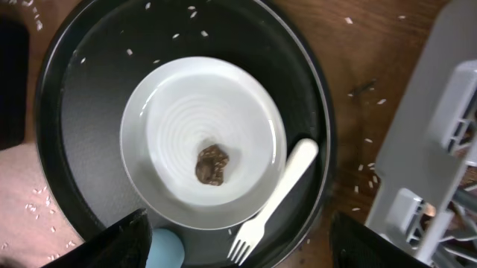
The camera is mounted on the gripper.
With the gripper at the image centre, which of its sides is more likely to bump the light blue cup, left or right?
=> left
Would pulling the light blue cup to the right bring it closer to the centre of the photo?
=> yes
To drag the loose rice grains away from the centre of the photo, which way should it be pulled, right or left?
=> left
